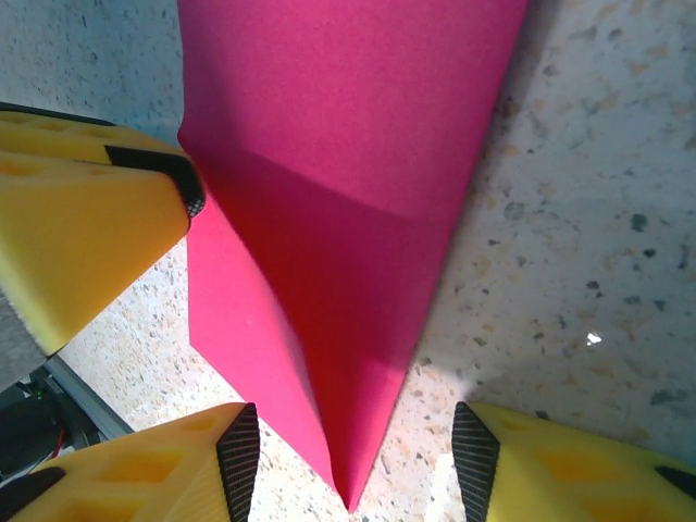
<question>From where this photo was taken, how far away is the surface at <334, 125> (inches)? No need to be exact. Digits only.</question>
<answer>4</answer>
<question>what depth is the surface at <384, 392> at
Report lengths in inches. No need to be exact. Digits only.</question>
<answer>4</answer>
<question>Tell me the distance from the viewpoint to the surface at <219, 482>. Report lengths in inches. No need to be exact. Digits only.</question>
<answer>3</answer>
